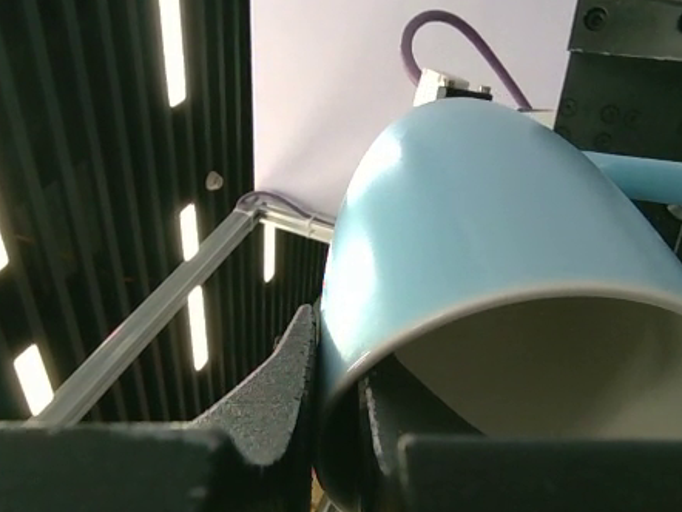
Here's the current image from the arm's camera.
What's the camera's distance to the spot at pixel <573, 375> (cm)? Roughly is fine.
16 cm.

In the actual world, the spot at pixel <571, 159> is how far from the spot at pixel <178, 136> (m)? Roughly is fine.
2.78 m.

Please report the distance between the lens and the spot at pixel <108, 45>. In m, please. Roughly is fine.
2.11 m.

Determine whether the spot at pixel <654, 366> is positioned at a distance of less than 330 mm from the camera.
Yes.

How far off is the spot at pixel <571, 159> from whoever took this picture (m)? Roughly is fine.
0.13 m.

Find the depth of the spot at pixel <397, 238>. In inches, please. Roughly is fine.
5 in.

